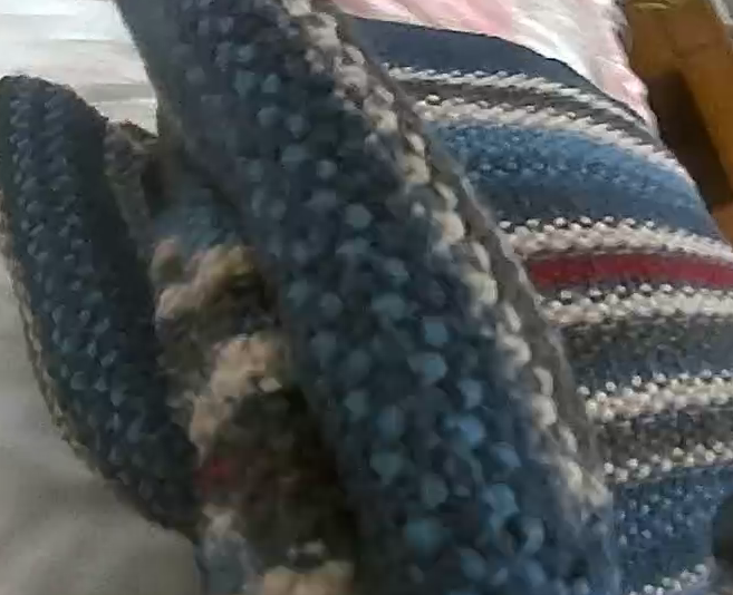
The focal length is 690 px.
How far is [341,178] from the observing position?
0.263 feet

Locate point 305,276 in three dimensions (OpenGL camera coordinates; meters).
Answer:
(-0.007, 0.002, -0.079)

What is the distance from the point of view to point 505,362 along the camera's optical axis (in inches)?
2.80

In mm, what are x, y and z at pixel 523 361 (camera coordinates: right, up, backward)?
(17, -7, -71)

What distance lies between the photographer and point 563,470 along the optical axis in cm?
6.7

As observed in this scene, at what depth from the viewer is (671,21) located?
2013mm

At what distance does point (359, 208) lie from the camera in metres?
0.08

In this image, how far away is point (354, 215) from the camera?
3.10 inches

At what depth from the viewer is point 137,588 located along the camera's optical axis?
0.17 m

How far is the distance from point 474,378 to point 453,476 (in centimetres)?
1.1

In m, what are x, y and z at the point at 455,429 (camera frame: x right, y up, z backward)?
(0.009, -0.014, -0.069)

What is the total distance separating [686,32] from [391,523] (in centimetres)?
236.7

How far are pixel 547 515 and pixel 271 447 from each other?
1.32 inches

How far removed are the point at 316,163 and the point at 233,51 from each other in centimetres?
2.2

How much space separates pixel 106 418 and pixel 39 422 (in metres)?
0.07

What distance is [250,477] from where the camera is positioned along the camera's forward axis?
0.261 ft

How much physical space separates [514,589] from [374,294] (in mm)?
35

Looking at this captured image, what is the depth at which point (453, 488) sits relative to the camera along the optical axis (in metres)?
0.07
